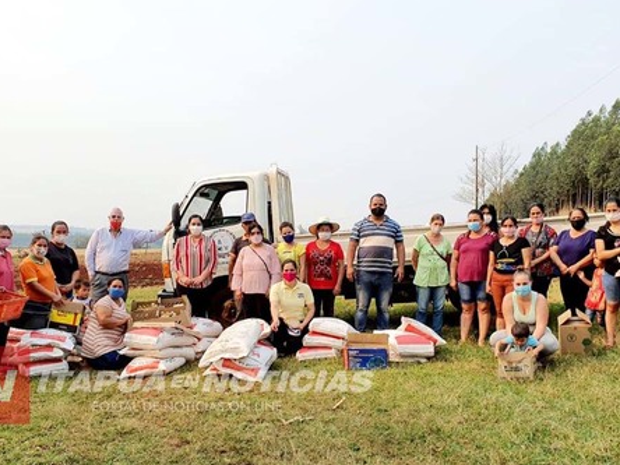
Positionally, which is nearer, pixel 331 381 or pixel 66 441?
pixel 66 441

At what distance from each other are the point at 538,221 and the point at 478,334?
5.13 feet

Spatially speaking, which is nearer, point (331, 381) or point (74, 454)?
point (74, 454)

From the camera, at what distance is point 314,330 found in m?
5.60

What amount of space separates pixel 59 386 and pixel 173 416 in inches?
58.4

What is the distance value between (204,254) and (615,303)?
4.46m

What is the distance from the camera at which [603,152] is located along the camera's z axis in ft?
159

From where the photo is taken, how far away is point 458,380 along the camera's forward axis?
4.55m

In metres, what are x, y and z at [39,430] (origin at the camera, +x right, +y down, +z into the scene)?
(-1.85, 1.36, 3.61)

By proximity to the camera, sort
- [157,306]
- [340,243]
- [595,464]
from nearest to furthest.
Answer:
[595,464] < [157,306] < [340,243]

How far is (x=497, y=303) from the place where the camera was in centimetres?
574

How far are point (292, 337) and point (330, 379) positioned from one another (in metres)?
1.04

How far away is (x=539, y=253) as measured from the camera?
20.7ft

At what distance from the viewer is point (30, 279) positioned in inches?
217

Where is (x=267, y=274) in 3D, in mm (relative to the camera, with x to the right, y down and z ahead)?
(-484, 475, 5991)

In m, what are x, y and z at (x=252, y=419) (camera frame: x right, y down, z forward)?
(-0.41, 1.34, 3.78)

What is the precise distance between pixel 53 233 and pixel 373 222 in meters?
3.74

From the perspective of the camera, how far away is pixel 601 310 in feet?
20.4

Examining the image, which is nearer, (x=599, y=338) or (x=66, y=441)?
(x=66, y=441)

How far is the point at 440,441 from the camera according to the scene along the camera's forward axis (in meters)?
3.30

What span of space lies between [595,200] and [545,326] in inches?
2274

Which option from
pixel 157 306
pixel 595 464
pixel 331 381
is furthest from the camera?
pixel 157 306

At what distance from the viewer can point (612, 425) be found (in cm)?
344
